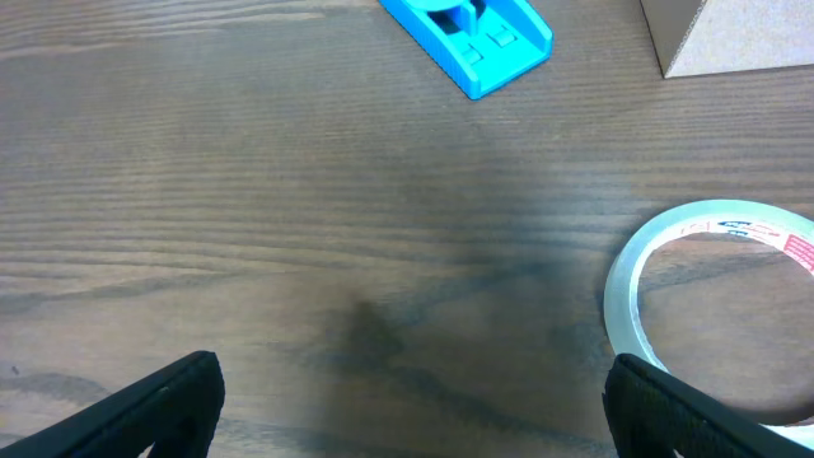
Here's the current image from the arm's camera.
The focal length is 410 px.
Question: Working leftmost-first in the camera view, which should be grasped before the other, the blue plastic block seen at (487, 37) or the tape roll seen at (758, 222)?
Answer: the blue plastic block

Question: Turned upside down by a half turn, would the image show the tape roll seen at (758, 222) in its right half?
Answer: no

